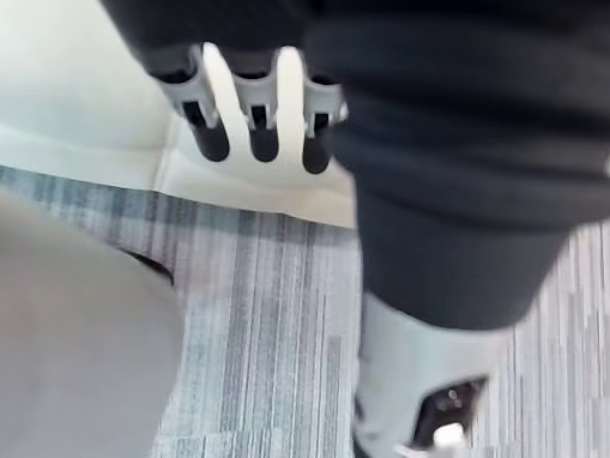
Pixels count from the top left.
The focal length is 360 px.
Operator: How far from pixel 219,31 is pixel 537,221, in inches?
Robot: 4.5 in
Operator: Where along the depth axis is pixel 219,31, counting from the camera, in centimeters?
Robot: 11.4 cm
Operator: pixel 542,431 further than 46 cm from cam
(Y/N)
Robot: Y
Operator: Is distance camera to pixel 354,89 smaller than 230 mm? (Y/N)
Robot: Y
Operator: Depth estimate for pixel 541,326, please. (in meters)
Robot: 0.875 m
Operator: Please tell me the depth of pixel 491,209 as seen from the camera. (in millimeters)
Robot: 115 mm
